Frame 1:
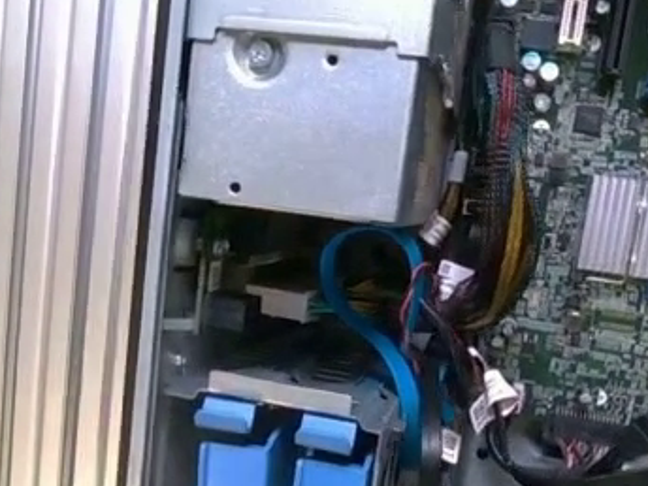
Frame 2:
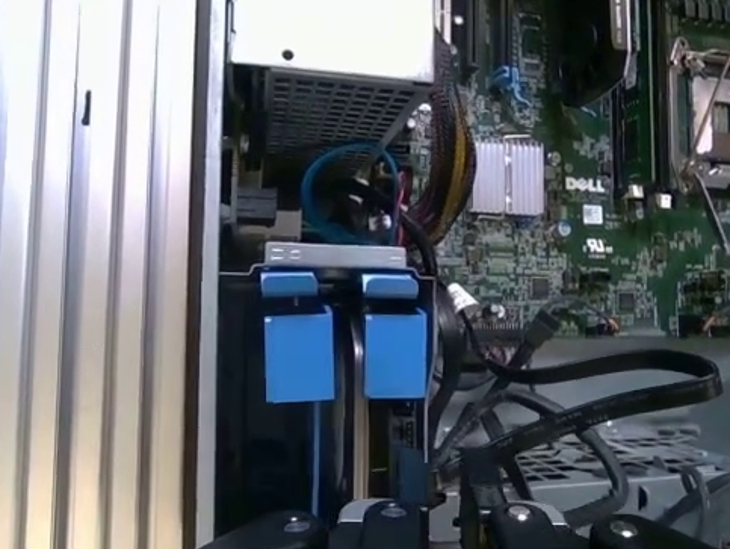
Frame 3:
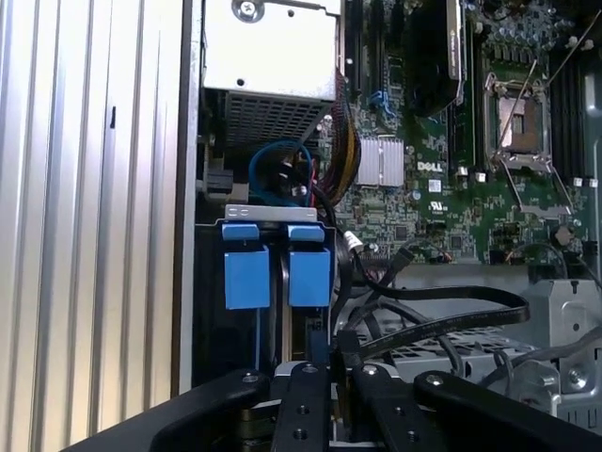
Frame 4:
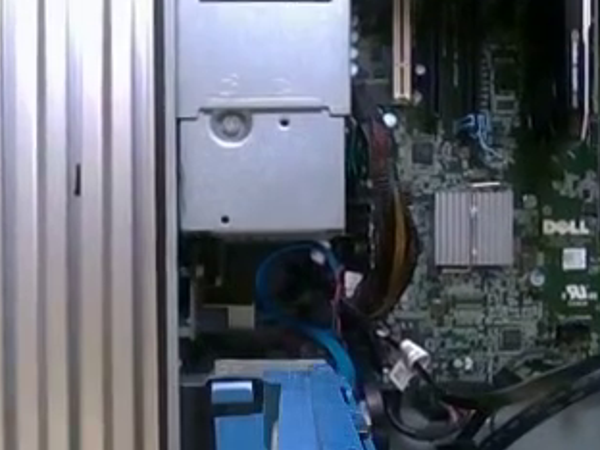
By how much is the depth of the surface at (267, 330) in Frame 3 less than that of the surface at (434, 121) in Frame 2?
64mm
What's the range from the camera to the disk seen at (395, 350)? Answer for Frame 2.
about 186mm
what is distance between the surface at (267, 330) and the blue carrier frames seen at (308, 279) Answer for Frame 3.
about 41mm
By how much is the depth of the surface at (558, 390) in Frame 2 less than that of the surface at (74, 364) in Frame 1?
53mm
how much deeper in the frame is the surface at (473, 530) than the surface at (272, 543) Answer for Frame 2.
about 23mm
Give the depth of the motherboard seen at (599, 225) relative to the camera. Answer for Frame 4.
about 442mm
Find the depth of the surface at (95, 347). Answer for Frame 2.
about 318mm
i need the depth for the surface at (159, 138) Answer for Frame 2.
about 335mm
